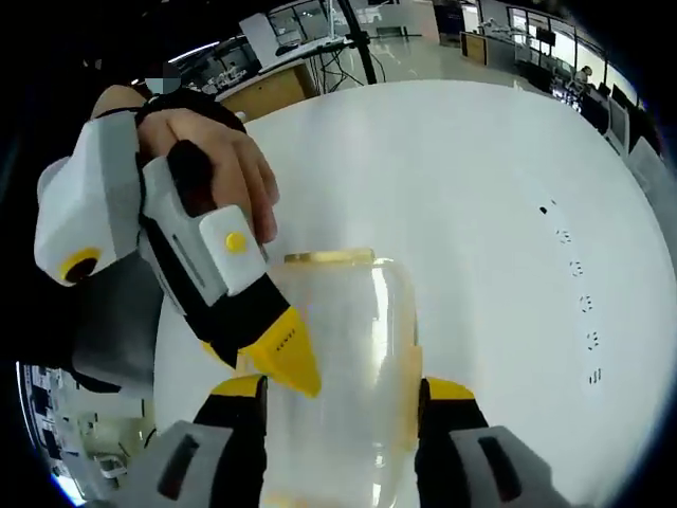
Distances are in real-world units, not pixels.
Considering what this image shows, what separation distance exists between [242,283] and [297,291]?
0.075 m

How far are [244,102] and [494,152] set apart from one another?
197.4 centimetres

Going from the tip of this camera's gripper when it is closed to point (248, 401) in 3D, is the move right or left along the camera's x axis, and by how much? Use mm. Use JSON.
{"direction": "left", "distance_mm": 50}

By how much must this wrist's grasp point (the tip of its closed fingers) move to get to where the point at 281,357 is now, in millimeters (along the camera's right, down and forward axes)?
(-37, -18, -37)

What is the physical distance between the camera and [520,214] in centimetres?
19.2

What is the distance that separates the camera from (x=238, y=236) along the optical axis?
0.242 ft

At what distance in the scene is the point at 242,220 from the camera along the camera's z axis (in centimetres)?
7.6

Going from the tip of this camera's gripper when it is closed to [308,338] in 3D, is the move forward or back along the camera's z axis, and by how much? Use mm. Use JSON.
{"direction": "back", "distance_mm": 25}

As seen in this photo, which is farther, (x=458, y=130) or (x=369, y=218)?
(x=458, y=130)

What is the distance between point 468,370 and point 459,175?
0.228m

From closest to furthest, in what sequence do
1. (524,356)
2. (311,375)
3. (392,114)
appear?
(311,375), (524,356), (392,114)

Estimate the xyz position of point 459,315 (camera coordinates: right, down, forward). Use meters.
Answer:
(0.105, 0.038, 0.174)

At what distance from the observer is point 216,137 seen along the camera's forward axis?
72mm

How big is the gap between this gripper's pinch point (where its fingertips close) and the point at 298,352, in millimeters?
46

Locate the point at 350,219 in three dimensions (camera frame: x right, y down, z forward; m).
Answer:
(0.011, -0.060, 0.249)

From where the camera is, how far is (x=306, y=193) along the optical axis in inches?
11.40

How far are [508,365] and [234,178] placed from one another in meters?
0.234

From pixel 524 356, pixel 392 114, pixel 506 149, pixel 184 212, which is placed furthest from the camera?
pixel 392 114

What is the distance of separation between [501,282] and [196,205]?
23.6 cm

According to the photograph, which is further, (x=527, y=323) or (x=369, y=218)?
(x=369, y=218)

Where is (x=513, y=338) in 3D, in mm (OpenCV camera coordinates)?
(155, 59, 150)

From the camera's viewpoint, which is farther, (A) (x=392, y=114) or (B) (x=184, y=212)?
(A) (x=392, y=114)

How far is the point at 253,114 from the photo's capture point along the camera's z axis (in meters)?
1.472

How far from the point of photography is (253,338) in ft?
0.278

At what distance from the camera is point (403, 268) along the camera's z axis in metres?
0.207

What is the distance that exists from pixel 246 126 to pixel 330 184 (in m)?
0.465

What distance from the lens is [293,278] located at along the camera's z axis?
15.2 cm
